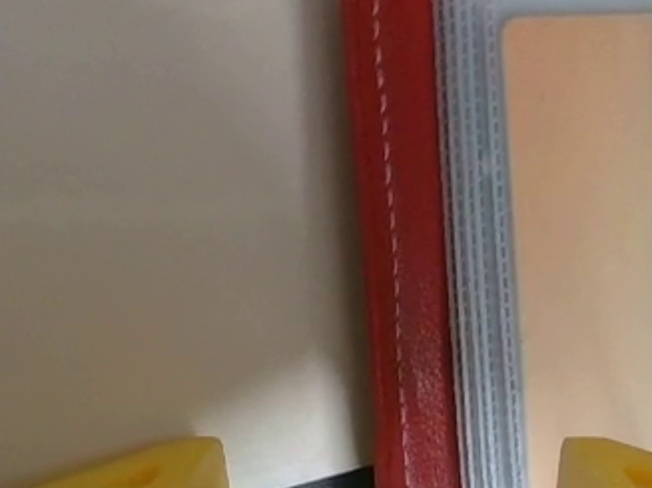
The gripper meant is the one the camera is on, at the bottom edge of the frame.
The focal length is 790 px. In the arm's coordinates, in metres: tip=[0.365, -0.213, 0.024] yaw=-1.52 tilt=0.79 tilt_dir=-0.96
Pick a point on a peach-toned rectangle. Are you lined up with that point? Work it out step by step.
Peach-toned rectangle: pixel (585, 303)
Going straight down, the gripper lands at: (322, 437)
Gap right in the picture ~ 0.038 m
Gap up in the picture ~ 0.015 m
Picture right, in the arm's axes = (cos(yaw), sin(yaw)) = (cos(-1.52), sin(-1.52)) = (0.051, -0.999)
Picture up, in the arm's axes = (-sin(yaw), cos(yaw)) = (0.999, 0.051)
Move = gap right * picture right + gap up * picture up = 0.038 * (0.051, -0.999) + 0.015 * (0.999, 0.051) = (0.017, -0.037) m
Target = tip + move = (0.365, -0.213) + (0.017, -0.037) = (0.382, -0.250) m
Length of the move = sqrt(0.017**2 + (-0.037)**2) = 0.041 m
Lined up (within 0.02 m)? 0.041 >= 0.02, so no
